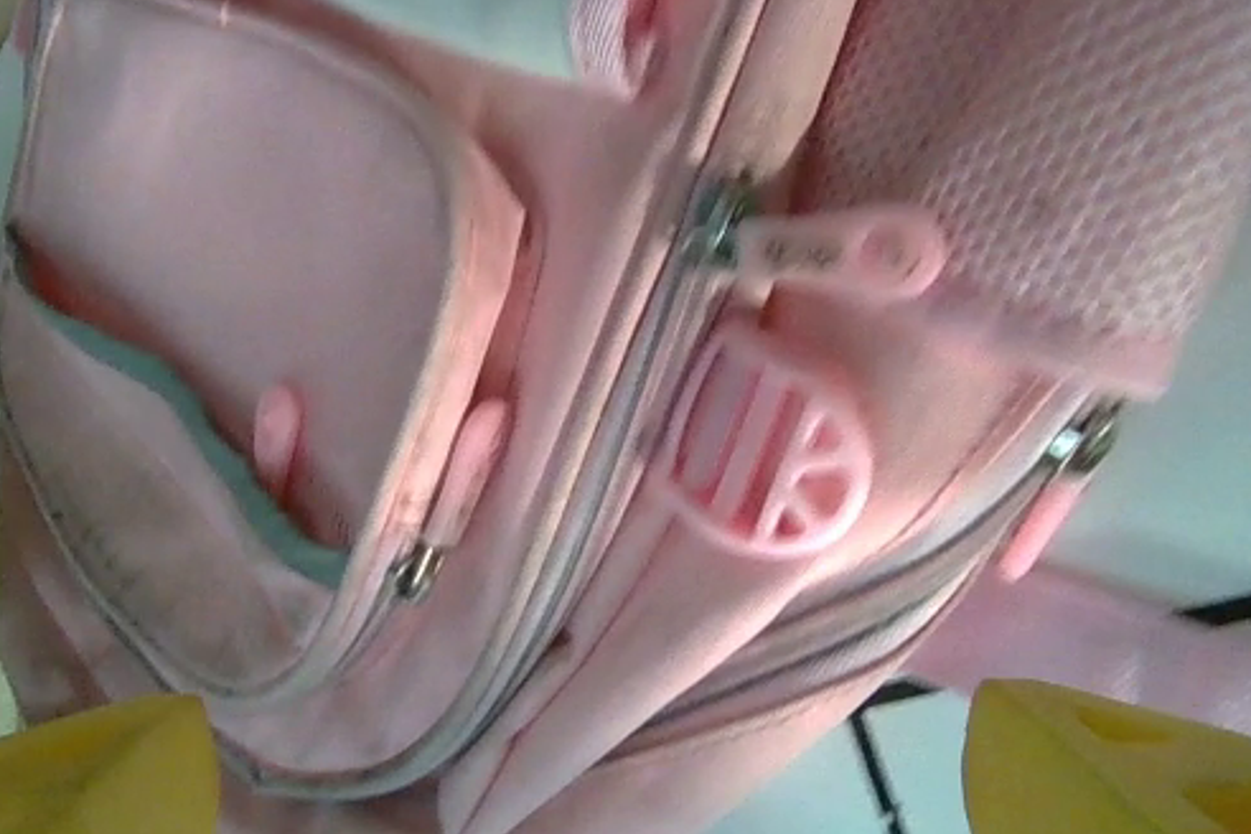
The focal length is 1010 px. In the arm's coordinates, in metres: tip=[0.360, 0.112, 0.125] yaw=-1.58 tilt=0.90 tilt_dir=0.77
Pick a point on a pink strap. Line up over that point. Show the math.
Pink strap: at (1066, 629)
Spot straight below the gripper: (1002, 623)
Offset right in the picture: about 0.010 m
Offset up in the picture: about -0.001 m
Picture right, in the arm's axes = (cos(yaw), sin(yaw)) = (cos(-1.58), sin(-1.58)) = (-0.009, -1.000)
Picture up, in the arm's axes = (-sin(yaw), cos(yaw)) = (1.000, -0.009)
Move = offset right * picture right + offset up * picture up = 0.010 * (-0.009, -1.000) + (-0.001) * (1.000, -0.009) = (-0.001, -0.010) m
Target = tip + move = (0.360, 0.112) + (-0.001, -0.010) = (0.359, 0.102) m
Length of the move = sqrt((-0.001)^2 + (-0.010)^2) = 0.010 m
Lined up to begin with (within 0.02 m)? 0.010 < 0.02, so yes
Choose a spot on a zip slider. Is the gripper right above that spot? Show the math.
Zip slider: at (881, 252)
Spot straight below the gripper: (1002, 623)
Offset right in the picture: about 0.001 m
Offset up in the picture: about 0.058 m
Picture right, in the arm's axes = (cos(yaw), sin(yaw)) = (cos(-1.58), sin(-1.58)) = (-0.009, -1.000)
Picture up, in the arm's axes = (-sin(yaw), cos(yaw)) = (1.000, -0.009)
Move = offset right * picture right + offset up * picture up = 0.001 * (-0.009, -1.000) + 0.058 * (1.000, -0.009) = (0.058, -0.002) m
Target = tip + move = (0.360, 0.112) + (0.058, -0.002) = (0.418, 0.110) m
Length of the move = sqrt(0.058^2 + (-0.002)^2) = 0.058 m
Lined up (within 0.02 m)? 0.058 >= 0.02, so no
